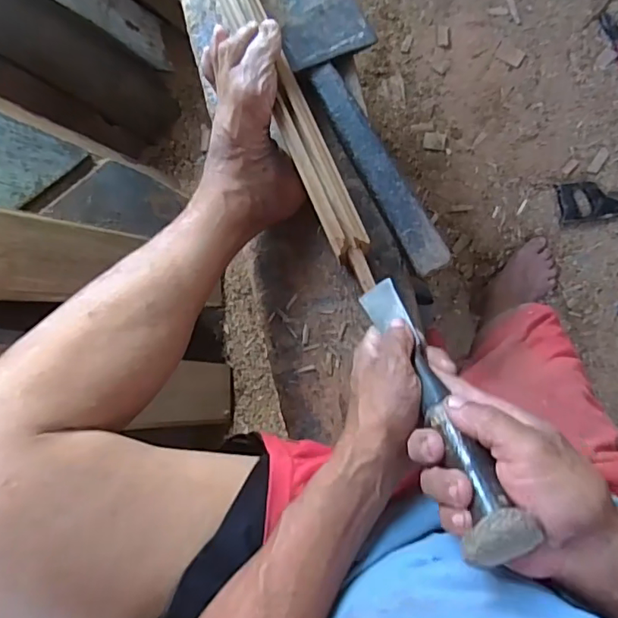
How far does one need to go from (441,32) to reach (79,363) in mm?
1124

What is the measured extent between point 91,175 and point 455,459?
0.746 meters

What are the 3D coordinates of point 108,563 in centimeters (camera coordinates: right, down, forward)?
(-14.0, 17.7, 37.3)

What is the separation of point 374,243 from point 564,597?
37.4 centimetres

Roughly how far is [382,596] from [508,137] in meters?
1.074

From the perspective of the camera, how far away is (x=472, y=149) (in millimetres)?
1180

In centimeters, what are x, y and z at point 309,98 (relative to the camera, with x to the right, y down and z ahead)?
(0.1, -24.4, 59.2)

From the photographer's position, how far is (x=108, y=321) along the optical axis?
431 mm

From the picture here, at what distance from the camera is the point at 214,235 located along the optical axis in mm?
507

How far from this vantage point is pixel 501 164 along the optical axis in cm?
117.5

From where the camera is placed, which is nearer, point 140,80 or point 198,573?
point 198,573

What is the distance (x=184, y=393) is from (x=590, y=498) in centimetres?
76.2

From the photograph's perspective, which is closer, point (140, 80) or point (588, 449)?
point (588, 449)

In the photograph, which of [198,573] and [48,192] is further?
[48,192]

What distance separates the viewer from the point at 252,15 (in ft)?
1.635

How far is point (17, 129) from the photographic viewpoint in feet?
2.375

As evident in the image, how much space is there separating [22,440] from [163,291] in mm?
162

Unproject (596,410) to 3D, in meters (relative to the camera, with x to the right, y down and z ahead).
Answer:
(0.317, 0.111, 0.592)

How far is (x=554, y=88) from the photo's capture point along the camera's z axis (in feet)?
3.716

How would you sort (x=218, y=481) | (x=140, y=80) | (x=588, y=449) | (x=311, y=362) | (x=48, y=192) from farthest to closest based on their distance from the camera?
(x=140, y=80) > (x=48, y=192) > (x=311, y=362) > (x=588, y=449) > (x=218, y=481)

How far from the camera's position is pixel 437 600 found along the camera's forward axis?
34.1 centimetres

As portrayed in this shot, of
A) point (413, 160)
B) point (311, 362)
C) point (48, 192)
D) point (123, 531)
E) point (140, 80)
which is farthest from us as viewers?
point (413, 160)

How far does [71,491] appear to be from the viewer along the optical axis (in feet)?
1.209
